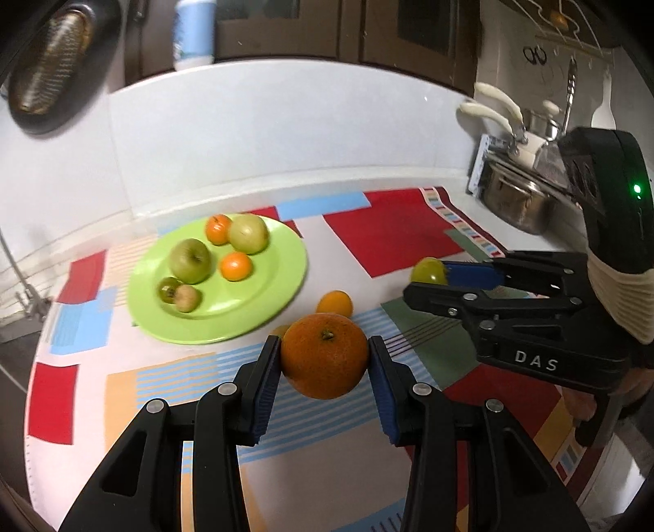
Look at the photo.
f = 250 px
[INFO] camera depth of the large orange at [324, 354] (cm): 9.7
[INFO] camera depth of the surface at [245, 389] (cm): 7.6
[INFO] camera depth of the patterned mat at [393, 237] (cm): 34.8
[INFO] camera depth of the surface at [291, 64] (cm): 25.6
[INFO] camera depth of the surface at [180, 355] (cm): 19.5
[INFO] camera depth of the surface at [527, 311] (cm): 8.8
